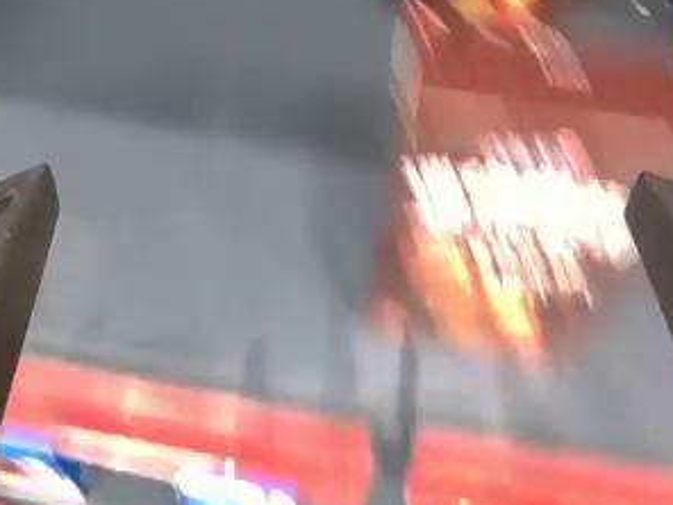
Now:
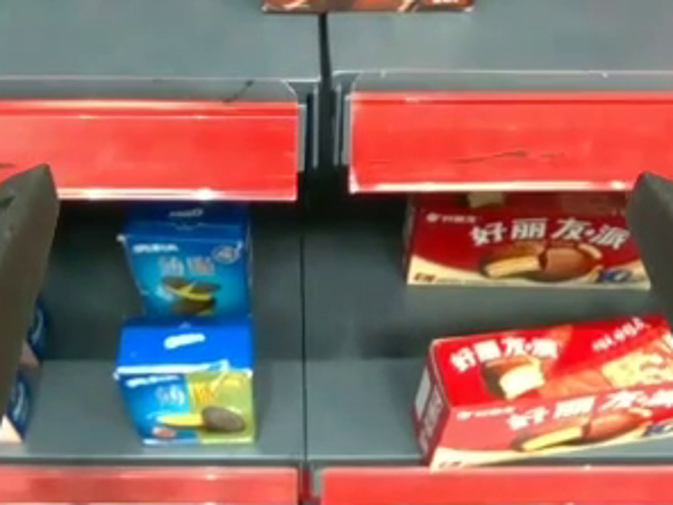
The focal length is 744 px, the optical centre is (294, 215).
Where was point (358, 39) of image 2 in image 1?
[443, 383]
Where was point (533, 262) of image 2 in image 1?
hidden
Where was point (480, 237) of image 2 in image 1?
hidden
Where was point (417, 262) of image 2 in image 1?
hidden
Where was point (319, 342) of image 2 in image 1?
hidden
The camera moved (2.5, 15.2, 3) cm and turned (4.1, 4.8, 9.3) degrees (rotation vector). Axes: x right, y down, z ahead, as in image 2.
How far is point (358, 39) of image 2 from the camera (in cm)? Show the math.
Match in image 1: (443, 383)
Lens distortion: small
Without the rotation = (443, 383) rotated by (-4.1, -4.8, -9.3) degrees = (411, 415)
Parallax in y = 415 - 39 = 376 px
Pixels from centre = 415 - 215 = 200 px
Depth = (focal length × move down - pixels from centre × move ahead) / parallax = (744 × 15.2 - 200 × 3) / 376 = (11308.8 - 600) / 376 = 10708.8 / 376 = 28.5 cm
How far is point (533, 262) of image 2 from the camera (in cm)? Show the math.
Match in image 1: hidden, so can't triangulate
Estimated depth ≈ 67.6 cm
